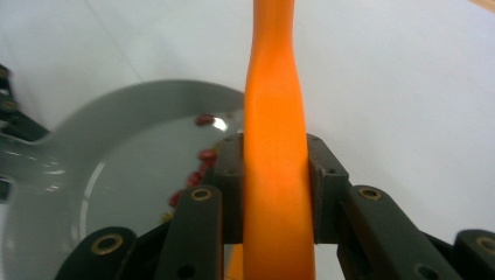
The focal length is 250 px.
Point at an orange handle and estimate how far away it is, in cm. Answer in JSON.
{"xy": [279, 247], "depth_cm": 7.5}
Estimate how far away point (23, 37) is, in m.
0.269
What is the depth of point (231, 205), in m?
0.078
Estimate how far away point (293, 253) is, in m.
0.075
